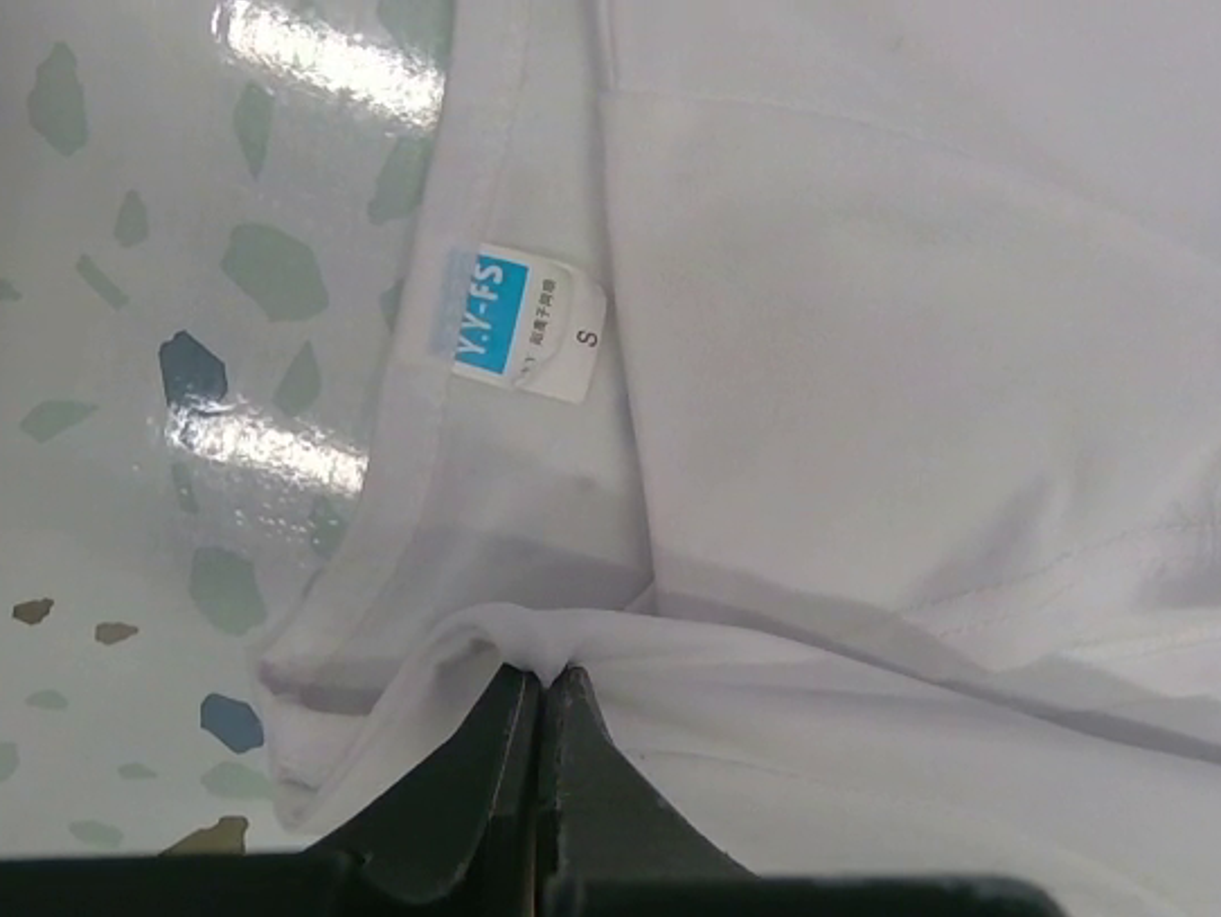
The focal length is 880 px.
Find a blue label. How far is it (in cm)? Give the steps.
Location: (496, 287)
Edge pixels: (480, 368), (503, 260)
Apparent size = √((503 - 480)² + (368 - 260)²) = 110 px
True size ≈ 2.1 cm
Depth = focal length · true size / apparent size = 880 · 2.1 / 110 = 16.8 cm
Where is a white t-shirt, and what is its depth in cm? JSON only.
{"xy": [956, 248], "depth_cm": 16.7}
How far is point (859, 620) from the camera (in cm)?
19.1
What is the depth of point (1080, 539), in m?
0.19
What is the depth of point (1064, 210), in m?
0.17
